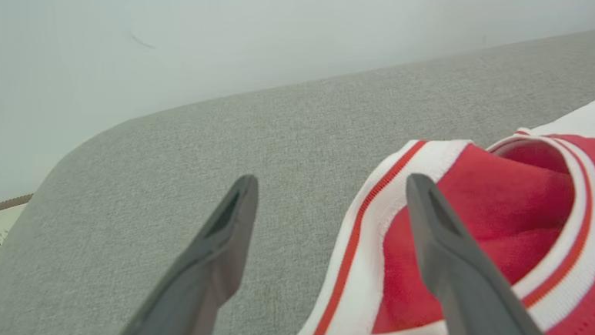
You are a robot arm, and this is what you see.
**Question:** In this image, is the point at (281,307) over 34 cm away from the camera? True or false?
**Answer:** False.

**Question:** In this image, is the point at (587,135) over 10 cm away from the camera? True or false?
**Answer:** True.

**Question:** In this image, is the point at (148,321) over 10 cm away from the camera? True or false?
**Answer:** False.

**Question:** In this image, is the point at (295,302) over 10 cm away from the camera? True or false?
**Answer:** True.

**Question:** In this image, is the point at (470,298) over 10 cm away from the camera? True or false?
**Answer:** False.

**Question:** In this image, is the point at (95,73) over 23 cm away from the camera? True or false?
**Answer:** True.

